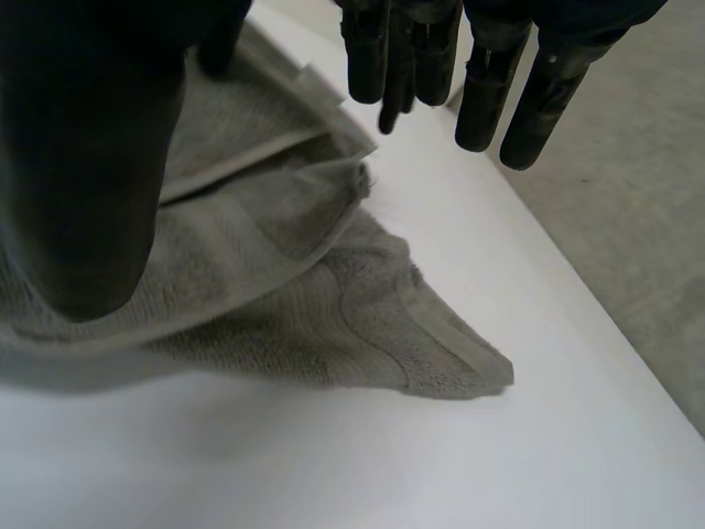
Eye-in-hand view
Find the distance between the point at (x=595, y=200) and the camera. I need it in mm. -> 699
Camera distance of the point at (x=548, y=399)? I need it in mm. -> 388
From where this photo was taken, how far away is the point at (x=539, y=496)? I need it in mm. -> 303
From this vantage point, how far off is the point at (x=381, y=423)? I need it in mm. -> 257
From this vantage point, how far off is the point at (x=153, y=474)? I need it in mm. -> 176
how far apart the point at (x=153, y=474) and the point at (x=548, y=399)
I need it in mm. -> 337
